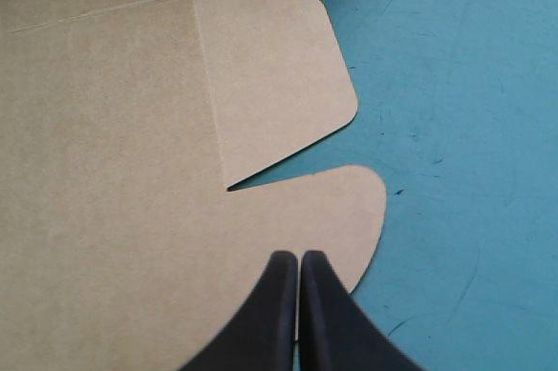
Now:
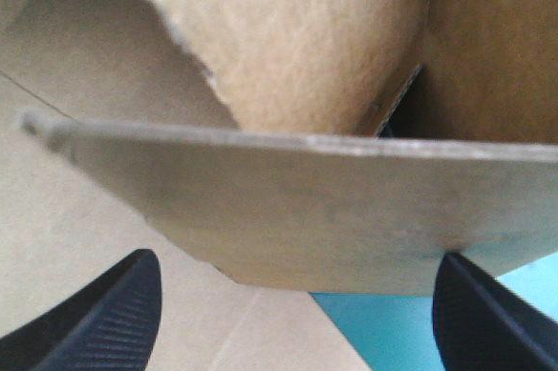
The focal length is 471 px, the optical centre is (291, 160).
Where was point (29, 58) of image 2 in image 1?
out of view
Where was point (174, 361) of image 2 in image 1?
[253, 93]
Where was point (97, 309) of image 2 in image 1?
on the gripper
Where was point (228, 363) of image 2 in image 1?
[290, 82]
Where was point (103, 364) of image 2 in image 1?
on the gripper
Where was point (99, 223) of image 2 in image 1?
[167, 40]
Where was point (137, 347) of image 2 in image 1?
on the gripper
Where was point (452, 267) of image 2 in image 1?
on the gripper
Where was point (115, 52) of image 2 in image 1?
out of view
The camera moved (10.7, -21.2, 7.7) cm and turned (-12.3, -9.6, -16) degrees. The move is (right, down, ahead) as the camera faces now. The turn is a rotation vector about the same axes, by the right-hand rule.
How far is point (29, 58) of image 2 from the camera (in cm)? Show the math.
Match in image 1: out of view, so can't triangulate
Depth by eye ~ 29.1 cm
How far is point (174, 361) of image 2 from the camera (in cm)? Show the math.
Match in image 1: (253, 93)
Lens distortion: small
With the camera's turn undone = (253, 93) rotated by (12.3, 9.6, 16) degrees = (367, -12)
Disparity in y = -12 - 361 = -373 px
Pixels from centre = -12 - 160 = -172 px
Depth = (focal length * move down - pixels from centre * move ahead) / disparity = (471 * (-21.2) - (-172) * 7.7) / (-373) = (-9985.2 - (-1324.4)) / (-373) = -8660.8 / (-373) = 23.2 cm
